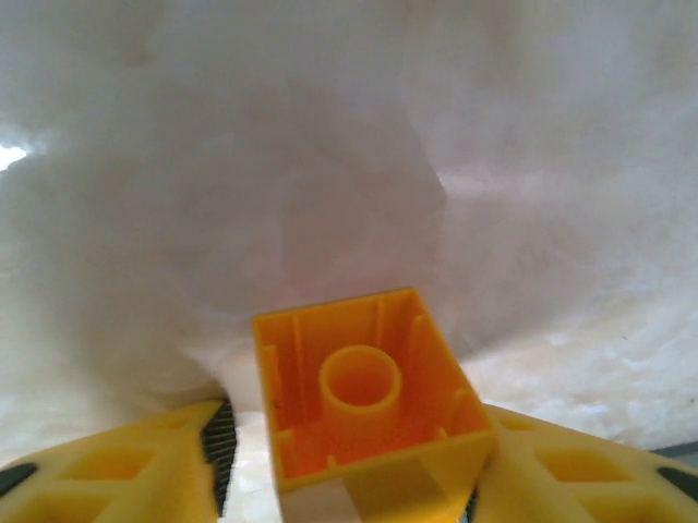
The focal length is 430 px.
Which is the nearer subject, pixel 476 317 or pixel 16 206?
pixel 16 206

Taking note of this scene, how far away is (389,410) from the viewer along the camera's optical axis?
0.07 metres

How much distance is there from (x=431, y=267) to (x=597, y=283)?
46 millimetres

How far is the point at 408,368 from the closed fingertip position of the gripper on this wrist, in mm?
22

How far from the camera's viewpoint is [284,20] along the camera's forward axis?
0.05 metres

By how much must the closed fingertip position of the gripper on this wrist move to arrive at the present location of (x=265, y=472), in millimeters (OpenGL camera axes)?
(-21, -20, -19)

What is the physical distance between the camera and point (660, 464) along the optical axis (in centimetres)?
6.4

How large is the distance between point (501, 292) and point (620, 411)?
0.10 meters

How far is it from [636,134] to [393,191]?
4.5 centimetres

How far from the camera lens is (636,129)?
2.87 inches

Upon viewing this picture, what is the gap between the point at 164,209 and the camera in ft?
0.20

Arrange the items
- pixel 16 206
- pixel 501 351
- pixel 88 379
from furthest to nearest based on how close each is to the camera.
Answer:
pixel 501 351 > pixel 88 379 > pixel 16 206

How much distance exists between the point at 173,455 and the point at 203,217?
3.7 centimetres

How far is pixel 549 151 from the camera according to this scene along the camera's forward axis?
71mm

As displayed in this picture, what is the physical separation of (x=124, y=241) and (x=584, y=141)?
0.07 meters

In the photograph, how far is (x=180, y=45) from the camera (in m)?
0.05

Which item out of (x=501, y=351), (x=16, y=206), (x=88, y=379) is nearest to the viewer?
(x=16, y=206)

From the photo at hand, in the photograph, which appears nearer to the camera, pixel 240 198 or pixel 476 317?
pixel 240 198

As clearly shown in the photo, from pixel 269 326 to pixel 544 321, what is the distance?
6.7 centimetres

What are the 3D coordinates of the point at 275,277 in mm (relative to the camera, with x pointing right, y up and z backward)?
(-11, -2, -73)

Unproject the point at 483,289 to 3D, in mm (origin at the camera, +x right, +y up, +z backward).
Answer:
(29, -5, -89)

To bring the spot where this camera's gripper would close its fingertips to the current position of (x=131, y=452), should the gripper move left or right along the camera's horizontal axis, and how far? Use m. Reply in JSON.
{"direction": "left", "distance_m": 0.036}

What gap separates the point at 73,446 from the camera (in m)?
0.07

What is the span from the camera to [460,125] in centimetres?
6.4

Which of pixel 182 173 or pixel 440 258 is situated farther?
pixel 440 258

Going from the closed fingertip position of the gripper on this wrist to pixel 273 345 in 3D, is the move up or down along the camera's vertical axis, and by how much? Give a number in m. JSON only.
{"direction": "up", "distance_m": 0.020}

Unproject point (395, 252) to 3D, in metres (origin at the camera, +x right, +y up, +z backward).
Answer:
(0.009, 0.002, -0.076)
